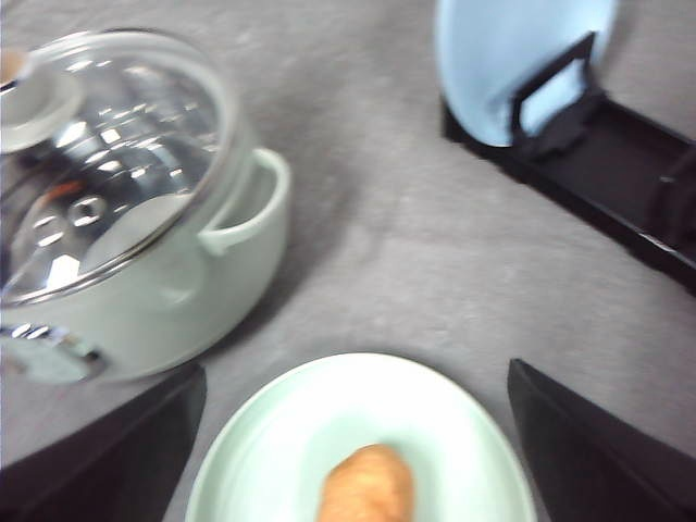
<question>Estimate how far from the lens the surface at x=297, y=372 is.</question>
<answer>The distance from the camera to the surface at x=297, y=372 is 33.3 cm.</answer>
<question>Ranking the surface at x=21, y=71 and the surface at x=239, y=399 by distance from the camera, which comes out farther?</question>
<answer>Of the pair the surface at x=21, y=71 and the surface at x=239, y=399, the one farther out is the surface at x=239, y=399.</answer>
<question>What is the depth value of the surface at x=265, y=443?</question>
<answer>The z-distance from the camera to the surface at x=265, y=443 is 33.0 cm.</answer>
